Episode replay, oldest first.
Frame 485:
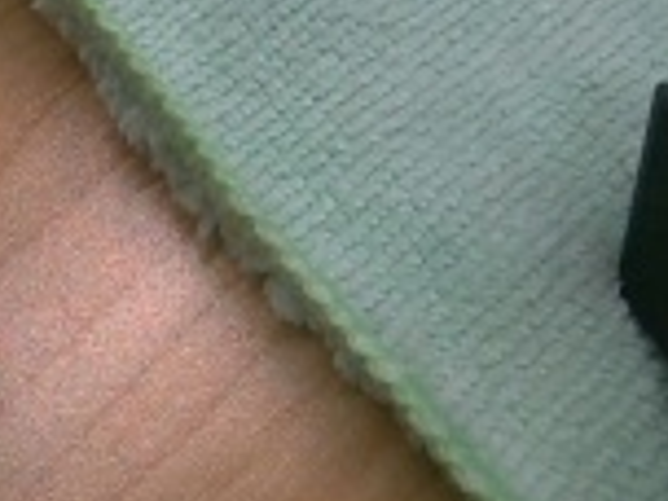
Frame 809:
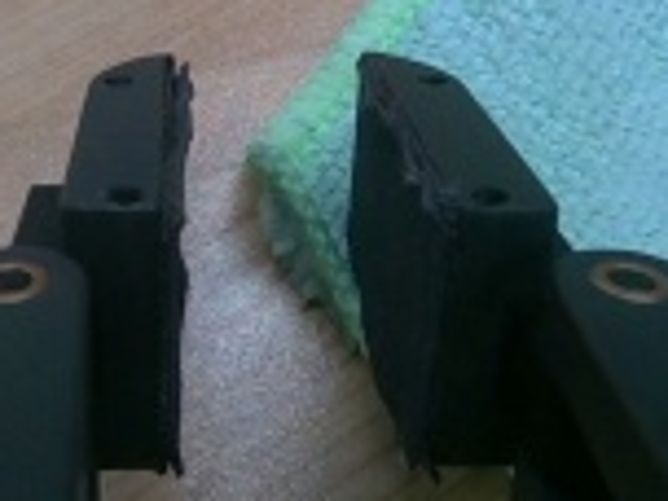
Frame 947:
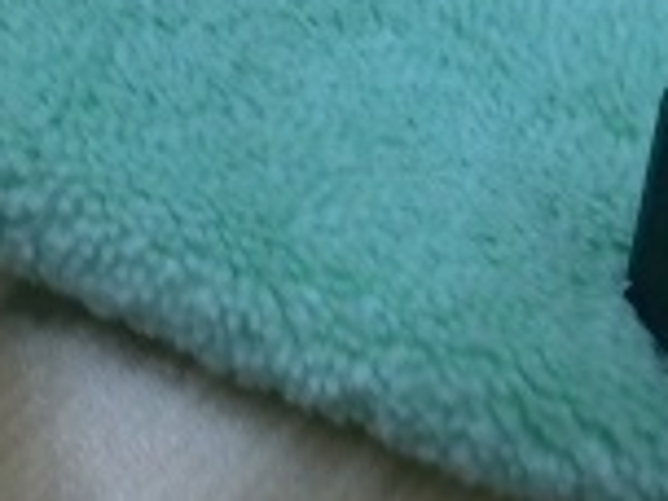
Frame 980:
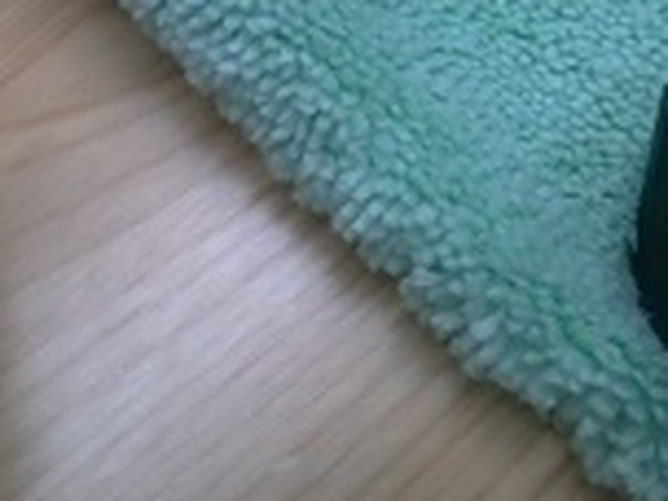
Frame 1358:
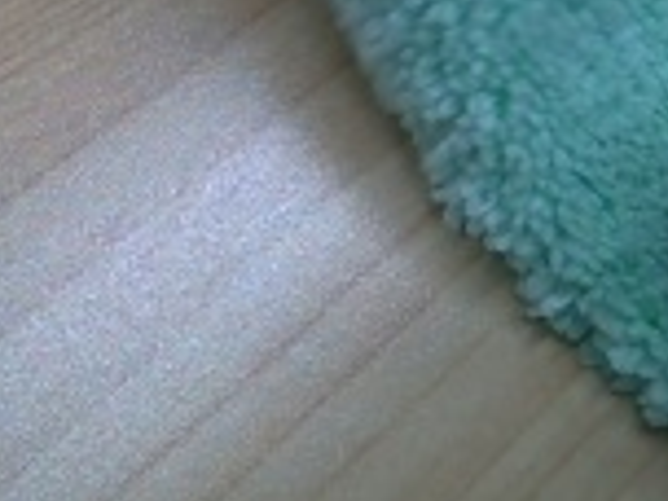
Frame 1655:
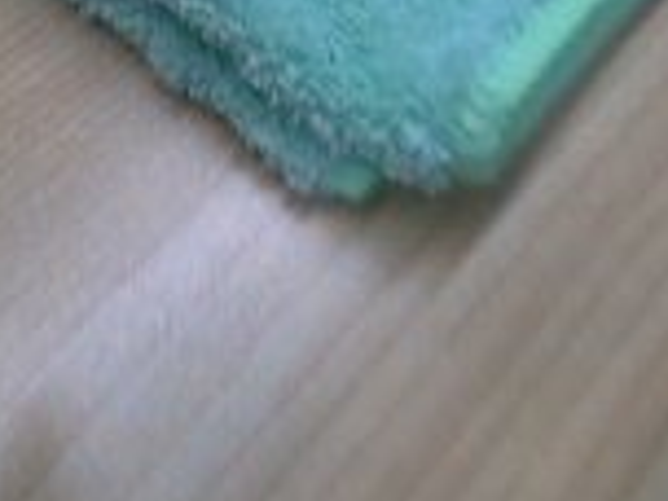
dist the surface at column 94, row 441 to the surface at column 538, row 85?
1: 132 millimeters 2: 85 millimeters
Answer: 2
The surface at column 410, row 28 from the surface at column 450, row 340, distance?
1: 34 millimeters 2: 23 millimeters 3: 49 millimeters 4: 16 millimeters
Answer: 3
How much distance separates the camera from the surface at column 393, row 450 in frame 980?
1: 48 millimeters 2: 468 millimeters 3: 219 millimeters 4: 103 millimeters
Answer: 4
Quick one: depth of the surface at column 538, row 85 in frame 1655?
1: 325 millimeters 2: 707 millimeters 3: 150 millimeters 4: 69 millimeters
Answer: 3
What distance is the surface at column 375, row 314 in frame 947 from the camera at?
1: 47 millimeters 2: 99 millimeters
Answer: 2
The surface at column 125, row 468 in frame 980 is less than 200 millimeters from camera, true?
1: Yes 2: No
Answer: 1
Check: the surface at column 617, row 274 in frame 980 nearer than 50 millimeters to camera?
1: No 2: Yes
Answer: 1
